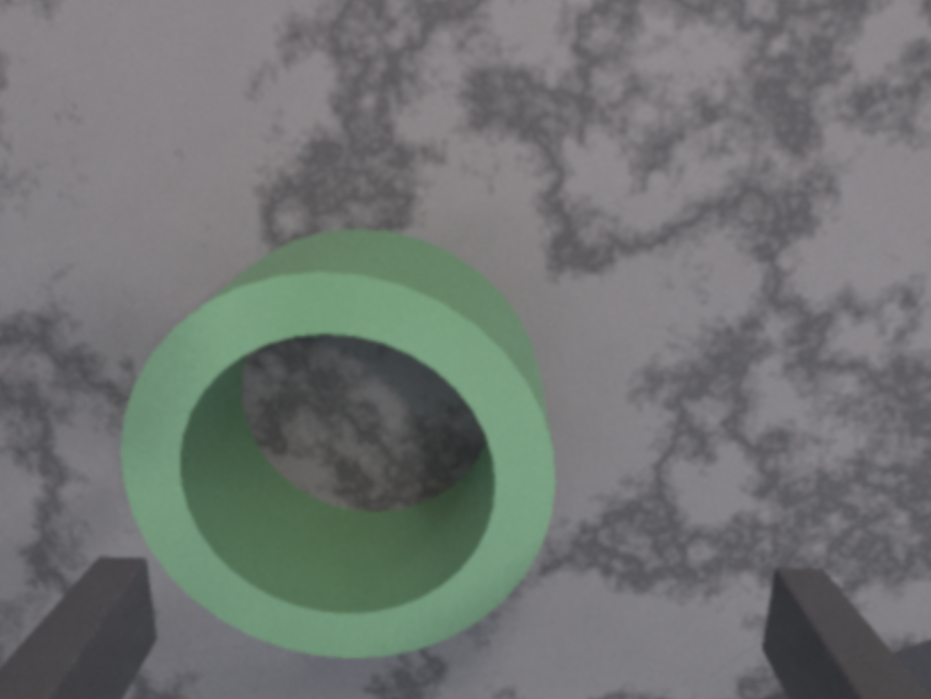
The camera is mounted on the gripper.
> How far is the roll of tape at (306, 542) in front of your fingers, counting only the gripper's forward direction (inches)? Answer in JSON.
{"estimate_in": 3.3}
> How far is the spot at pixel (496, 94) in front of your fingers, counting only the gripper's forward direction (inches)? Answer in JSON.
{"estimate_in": 4.0}
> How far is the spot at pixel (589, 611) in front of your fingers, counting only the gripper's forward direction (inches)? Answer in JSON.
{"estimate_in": 4.2}
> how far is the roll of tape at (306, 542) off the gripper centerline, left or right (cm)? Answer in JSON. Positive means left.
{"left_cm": 4.5}
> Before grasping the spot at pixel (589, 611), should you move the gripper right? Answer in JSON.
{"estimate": true}
